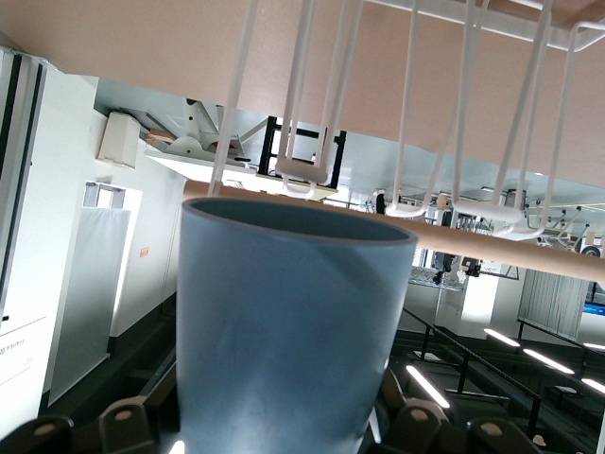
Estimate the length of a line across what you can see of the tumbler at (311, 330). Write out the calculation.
Real size ≈ 6.9 cm
Edge pixels: (177, 324), (394, 335)
Size in pixels = √((394 - 177)² + (335 - 324)²) = 217 px
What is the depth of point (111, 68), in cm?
52.3
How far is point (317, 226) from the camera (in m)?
0.158
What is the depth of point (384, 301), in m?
0.106
